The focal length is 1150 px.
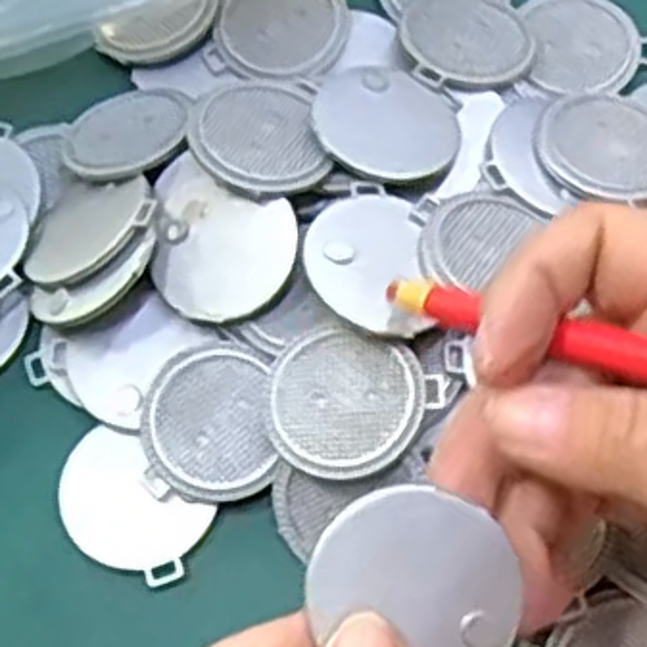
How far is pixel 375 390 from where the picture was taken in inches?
11.18

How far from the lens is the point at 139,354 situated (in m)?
0.307

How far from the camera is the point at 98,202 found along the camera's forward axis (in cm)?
31.8

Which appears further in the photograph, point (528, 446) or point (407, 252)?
point (407, 252)

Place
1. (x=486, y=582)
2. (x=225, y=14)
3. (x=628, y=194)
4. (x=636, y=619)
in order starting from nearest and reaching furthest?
1. (x=486, y=582)
2. (x=636, y=619)
3. (x=628, y=194)
4. (x=225, y=14)

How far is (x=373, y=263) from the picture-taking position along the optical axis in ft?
0.946

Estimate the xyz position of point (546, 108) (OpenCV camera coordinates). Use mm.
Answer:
(62, -60, 320)

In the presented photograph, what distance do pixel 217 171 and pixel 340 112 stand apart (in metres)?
0.038

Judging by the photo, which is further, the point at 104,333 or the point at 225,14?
the point at 225,14

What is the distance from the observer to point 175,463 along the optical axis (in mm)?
295

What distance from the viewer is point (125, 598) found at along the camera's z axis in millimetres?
291

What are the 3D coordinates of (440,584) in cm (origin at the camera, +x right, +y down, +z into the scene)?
(2.2, 5.0, 22.1)

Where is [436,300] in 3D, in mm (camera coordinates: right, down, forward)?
(25, -5, 257)

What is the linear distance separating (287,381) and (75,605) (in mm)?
77

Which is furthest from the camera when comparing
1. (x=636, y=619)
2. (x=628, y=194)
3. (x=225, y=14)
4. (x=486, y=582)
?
(x=225, y=14)

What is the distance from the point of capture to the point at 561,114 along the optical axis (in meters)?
0.318

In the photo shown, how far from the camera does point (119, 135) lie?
0.329m

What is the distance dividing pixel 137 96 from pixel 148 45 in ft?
0.062

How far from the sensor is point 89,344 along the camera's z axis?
12.22 inches

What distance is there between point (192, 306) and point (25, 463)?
6.1cm

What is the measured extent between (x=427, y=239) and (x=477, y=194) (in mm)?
21

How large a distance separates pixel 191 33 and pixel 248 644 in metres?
0.199
